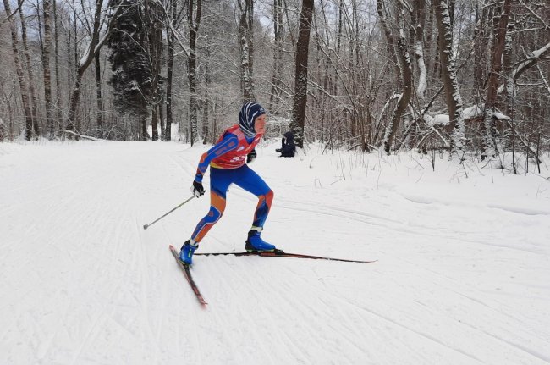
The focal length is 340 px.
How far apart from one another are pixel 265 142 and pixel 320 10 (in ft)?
19.7

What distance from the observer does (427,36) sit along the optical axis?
58.2ft

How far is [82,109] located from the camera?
118 feet

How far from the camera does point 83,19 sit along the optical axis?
26094 mm

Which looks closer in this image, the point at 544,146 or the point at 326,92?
the point at 544,146

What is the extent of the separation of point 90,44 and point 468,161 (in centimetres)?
2048

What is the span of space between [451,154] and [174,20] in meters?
21.1

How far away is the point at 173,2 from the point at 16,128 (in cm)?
1877

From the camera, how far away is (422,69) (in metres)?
10.2

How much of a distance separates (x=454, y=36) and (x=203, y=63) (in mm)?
16134

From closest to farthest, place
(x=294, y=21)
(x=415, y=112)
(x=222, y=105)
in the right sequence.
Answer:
(x=415, y=112) → (x=294, y=21) → (x=222, y=105)

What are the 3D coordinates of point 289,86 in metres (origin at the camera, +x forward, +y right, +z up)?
(15.86, 0.68, 4.40)

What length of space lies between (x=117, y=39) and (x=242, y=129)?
28075 mm

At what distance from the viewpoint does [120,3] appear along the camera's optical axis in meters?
20.4

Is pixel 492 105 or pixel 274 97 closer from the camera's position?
pixel 492 105

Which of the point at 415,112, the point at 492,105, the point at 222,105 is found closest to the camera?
the point at 492,105

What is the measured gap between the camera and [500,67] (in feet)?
23.9

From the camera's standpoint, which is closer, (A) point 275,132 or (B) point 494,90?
(B) point 494,90

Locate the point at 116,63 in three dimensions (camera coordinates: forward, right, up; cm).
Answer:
(2742, -1263, 943)

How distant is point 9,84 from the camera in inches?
1369

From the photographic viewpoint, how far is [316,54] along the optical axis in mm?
16578

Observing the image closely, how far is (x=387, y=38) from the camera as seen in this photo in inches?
432

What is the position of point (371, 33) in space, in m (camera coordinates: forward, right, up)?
(12.09, 3.37, 5.23)
